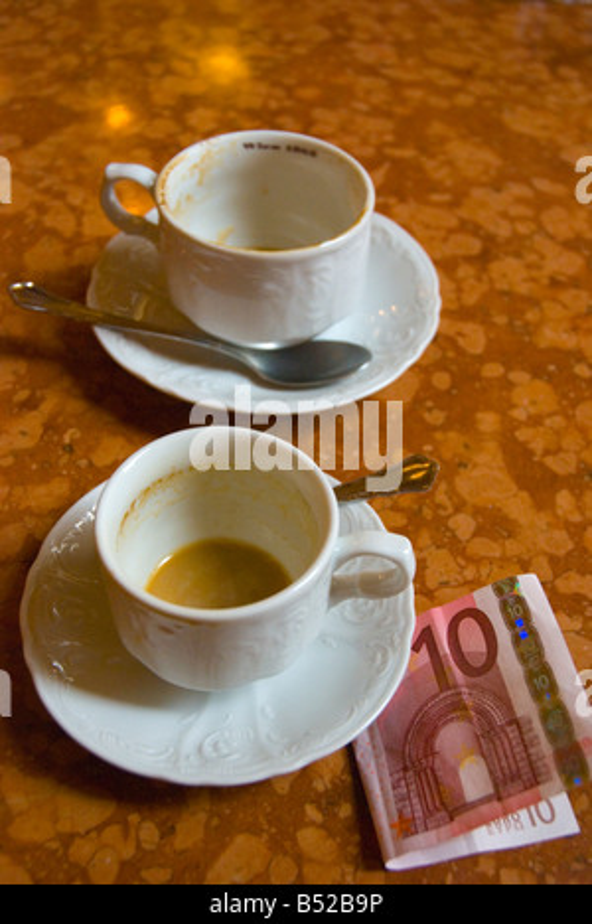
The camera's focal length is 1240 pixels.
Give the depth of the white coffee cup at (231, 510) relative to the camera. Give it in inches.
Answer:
Depth: 16.0 inches.
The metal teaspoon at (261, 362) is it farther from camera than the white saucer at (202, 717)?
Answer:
yep
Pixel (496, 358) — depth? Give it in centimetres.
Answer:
Estimated at 50.5 centimetres.
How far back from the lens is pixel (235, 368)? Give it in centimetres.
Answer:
I'd say 46.0 centimetres.
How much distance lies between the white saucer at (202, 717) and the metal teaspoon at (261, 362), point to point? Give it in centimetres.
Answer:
Somewhere around 14.7 centimetres.
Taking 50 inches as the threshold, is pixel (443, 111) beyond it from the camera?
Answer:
nope
